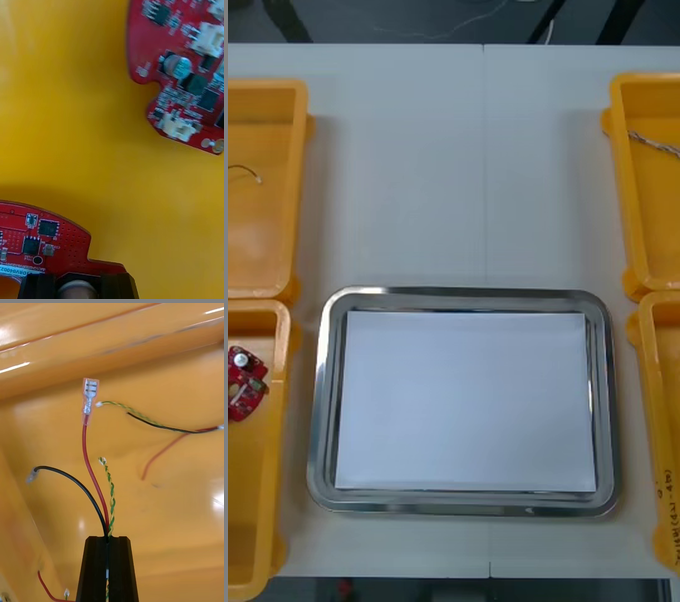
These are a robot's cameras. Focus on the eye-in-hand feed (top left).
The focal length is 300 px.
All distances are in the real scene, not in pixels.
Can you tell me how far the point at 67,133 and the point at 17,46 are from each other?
0.03 metres

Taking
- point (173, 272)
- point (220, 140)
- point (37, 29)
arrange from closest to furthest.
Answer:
point (37, 29)
point (220, 140)
point (173, 272)

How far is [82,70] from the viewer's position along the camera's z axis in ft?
0.32

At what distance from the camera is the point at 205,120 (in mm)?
107

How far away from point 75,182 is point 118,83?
4.1cm

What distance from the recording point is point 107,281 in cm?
9.9

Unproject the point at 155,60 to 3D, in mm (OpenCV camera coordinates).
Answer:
(13, -27, 89)

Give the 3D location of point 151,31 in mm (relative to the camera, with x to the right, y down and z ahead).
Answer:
(11, -34, 85)

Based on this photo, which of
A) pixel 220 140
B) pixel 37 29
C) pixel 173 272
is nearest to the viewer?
pixel 37 29

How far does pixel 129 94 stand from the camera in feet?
0.35

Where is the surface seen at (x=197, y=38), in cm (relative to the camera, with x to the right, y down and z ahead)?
(2.5, -3.3, 9.0)

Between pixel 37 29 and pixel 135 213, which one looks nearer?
pixel 37 29

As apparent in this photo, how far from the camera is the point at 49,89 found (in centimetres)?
9.7

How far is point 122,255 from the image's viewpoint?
0.14 meters

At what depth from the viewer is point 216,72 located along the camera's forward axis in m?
0.10

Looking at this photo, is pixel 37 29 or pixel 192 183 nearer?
pixel 37 29

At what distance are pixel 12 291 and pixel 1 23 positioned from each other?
10.3cm

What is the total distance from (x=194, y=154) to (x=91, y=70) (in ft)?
0.18

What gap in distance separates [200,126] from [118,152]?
0.03m

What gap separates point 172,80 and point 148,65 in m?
0.01

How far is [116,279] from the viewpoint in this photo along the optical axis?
0.10 metres

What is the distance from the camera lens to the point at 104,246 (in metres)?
0.13

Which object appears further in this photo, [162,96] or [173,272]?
[173,272]
